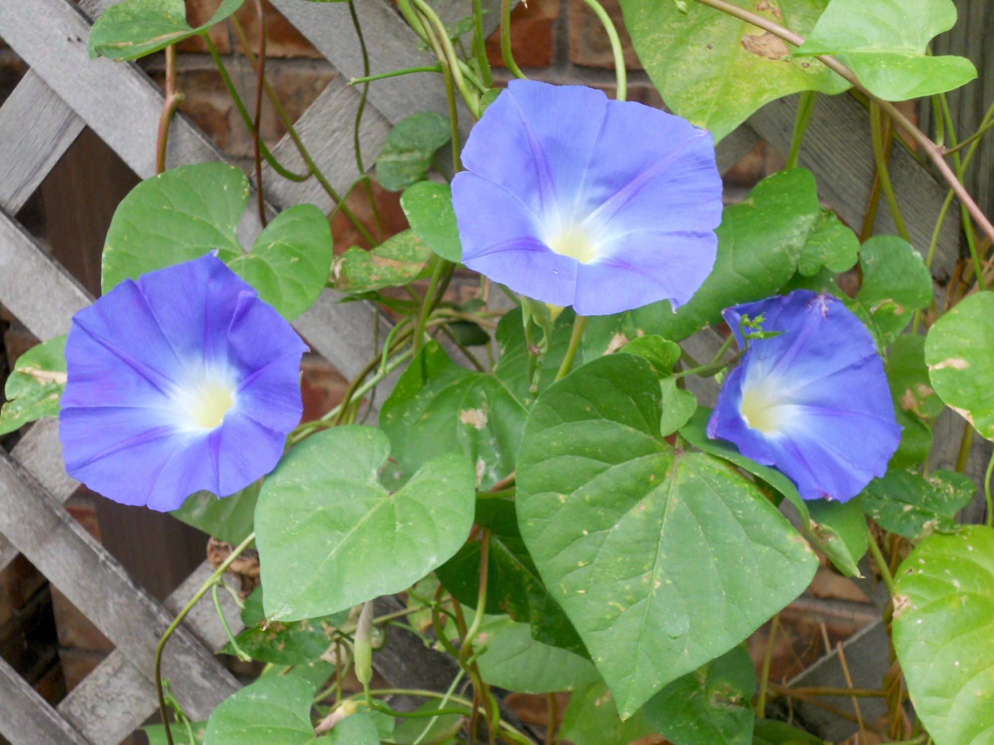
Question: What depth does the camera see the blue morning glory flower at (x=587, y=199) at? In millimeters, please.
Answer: 345mm from the camera.

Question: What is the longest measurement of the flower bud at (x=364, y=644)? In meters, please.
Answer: Roughly 0.027m at its longest.

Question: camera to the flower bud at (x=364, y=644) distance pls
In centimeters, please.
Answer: Around 37.1cm.

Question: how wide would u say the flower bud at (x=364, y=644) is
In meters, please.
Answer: That'd be about 0.006m.

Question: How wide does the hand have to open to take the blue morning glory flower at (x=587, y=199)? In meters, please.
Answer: My estimate is 0.078m.

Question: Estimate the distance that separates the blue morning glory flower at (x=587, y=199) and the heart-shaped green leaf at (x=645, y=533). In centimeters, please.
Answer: Approximately 10.3cm.

